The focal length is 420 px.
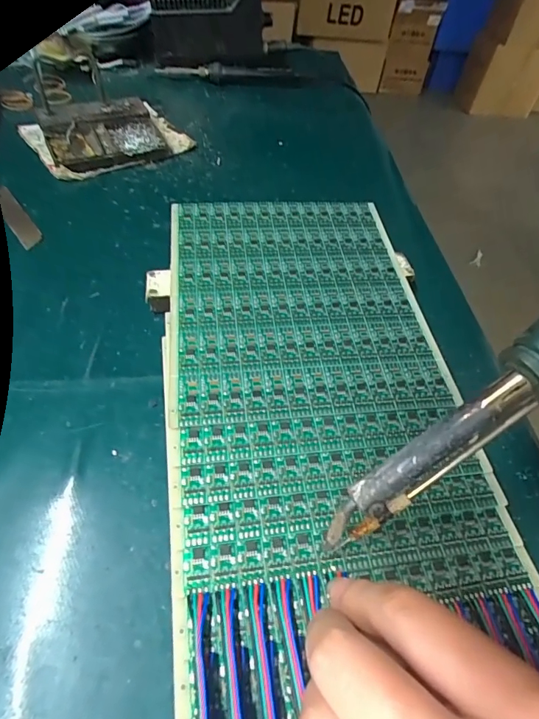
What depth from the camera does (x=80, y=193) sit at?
0.392 metres

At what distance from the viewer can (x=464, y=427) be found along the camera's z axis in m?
0.167

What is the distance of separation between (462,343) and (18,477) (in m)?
0.293

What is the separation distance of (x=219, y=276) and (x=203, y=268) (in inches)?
0.52

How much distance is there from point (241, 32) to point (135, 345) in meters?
0.484

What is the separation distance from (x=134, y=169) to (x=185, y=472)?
33.7 centimetres

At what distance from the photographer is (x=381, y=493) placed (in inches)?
6.69

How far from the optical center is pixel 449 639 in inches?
4.69

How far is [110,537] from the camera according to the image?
20.6 cm

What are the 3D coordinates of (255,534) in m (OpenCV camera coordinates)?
(-0.006, 0.081, 0.195)

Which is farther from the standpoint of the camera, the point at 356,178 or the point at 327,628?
the point at 356,178

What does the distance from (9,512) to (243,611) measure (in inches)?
5.02

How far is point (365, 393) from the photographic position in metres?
0.239

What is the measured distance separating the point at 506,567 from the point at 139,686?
0.171m

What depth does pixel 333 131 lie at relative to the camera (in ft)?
1.685

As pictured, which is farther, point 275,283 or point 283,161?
point 283,161

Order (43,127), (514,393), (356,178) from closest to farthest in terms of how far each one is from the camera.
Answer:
1. (514,393)
2. (43,127)
3. (356,178)

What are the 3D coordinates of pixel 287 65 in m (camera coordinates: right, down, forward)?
(0.024, -0.395, 0.562)

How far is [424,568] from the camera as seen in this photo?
0.194 m

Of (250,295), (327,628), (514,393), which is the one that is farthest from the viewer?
(250,295)

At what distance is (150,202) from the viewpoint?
39.0 centimetres

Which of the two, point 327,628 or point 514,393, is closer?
point 327,628

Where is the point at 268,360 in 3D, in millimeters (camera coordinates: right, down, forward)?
(-1, 1, 249)
